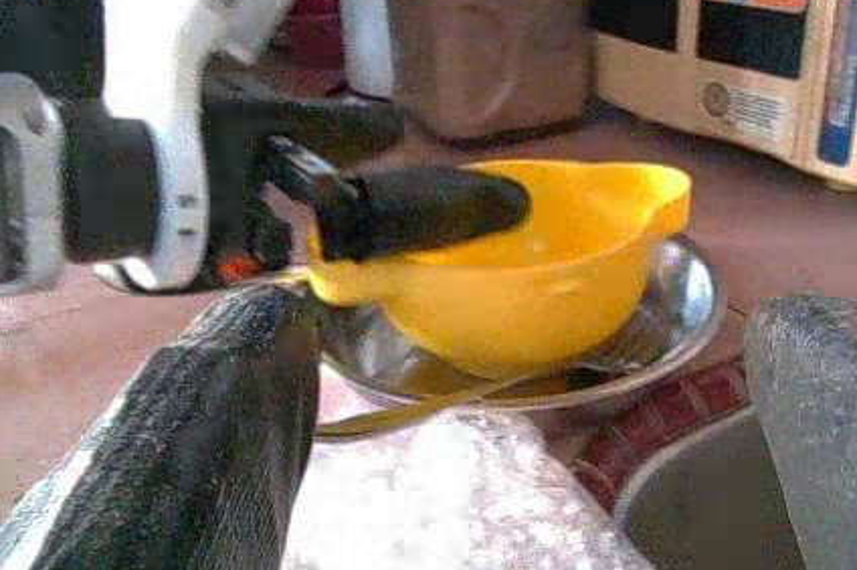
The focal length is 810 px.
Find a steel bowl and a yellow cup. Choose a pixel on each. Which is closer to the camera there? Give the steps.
Steel bowl: at (364, 346), depth ≈ 29.6 cm
Yellow cup: at (512, 302), depth ≈ 26.6 cm
Comparison: 26.6 < 29.6
Closer to the camera: yellow cup
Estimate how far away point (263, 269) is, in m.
0.27
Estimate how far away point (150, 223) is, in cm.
24.2
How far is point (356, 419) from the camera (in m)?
0.22
